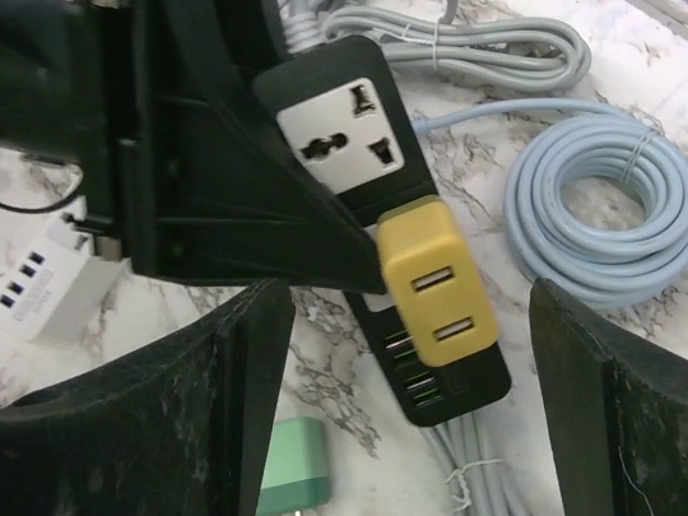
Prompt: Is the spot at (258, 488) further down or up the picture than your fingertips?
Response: Down.

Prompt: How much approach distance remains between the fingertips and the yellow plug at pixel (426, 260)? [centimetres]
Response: 1.3 cm.

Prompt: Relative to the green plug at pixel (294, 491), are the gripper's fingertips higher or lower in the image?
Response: Higher.

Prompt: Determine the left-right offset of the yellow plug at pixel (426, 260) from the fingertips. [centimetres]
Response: 0.5 cm to the right.

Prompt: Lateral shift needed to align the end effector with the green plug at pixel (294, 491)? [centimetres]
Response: 6.3 cm to the left.

